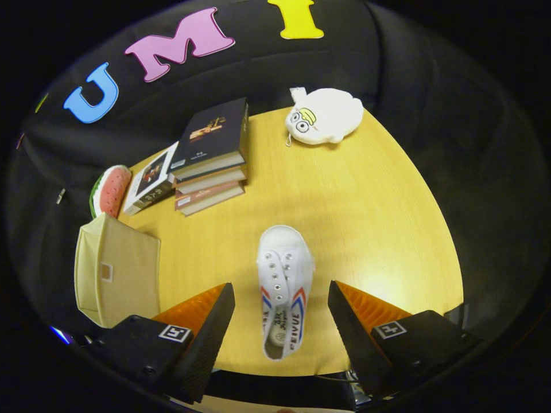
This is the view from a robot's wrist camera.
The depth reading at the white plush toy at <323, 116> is 14.7in.
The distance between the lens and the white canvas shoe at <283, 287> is 9.8in.
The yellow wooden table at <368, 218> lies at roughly 12.1in from the camera.
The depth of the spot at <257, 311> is 10.7in.
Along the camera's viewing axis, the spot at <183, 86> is 20.5in out.
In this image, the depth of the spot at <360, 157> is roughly 15.3in.
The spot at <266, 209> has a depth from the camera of 15.1in.
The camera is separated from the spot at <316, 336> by 8.7in.
